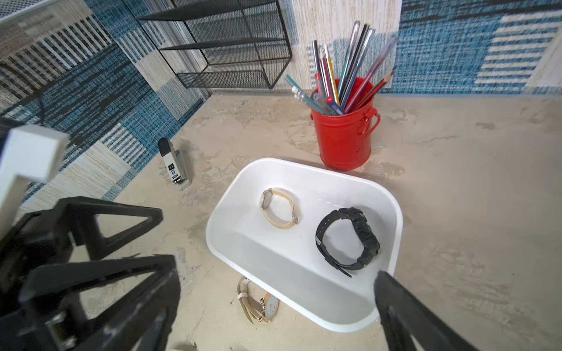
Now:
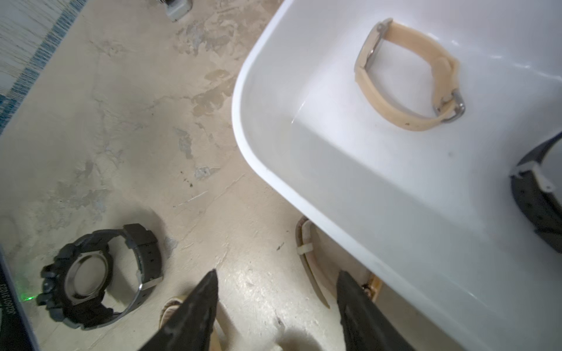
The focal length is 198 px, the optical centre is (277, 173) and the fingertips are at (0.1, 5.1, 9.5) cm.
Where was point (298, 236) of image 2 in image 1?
[238, 290]
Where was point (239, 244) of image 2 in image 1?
[210, 306]
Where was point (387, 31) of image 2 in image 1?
[271, 191]
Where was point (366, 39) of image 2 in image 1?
[260, 196]
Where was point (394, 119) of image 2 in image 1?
[276, 225]
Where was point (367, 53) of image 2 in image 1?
[261, 201]
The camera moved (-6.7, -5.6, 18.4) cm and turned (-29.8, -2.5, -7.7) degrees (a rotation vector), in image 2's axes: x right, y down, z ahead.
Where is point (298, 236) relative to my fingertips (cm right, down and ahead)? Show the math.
In image 1: (238, 290)
Lens distortion: small, but non-square pixels can throw off triangulation
Depth by eye ~ 14.7 cm
Right of the camera ~ 1.6 cm
Down from the camera ~ 4.4 cm
From the fingertips = (right, down, depth) - fingertips = (1.6, 4.4, 14.7) - (0.1, 5.1, 9.5) = (1.5, -0.7, 5.2) cm
Between the fingers? no
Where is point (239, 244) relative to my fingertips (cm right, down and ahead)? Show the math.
In image 1: (210, 306)
Lens distortion: small, but non-square pixels can throw off triangulation
Depth by eye ~ 16.7 cm
Right of the camera ~ -3.2 cm
Down from the camera ~ 5.5 cm
From the fingertips = (right, down, depth) - fingertips = (-3.2, 5.5, 16.7) - (0.1, 5.1, 9.5) = (-3.3, 0.4, 7.2) cm
Between the fingers? no
